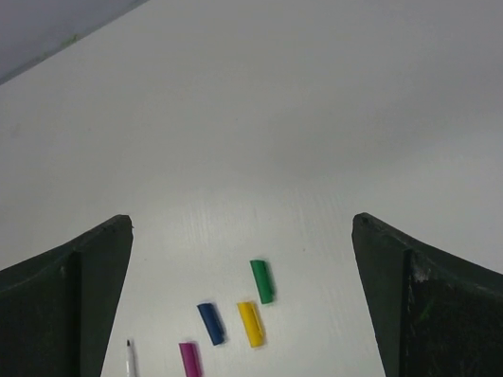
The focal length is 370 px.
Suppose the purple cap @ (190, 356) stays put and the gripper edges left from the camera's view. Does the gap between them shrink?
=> yes
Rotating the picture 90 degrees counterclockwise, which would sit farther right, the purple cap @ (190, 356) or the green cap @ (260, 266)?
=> the purple cap
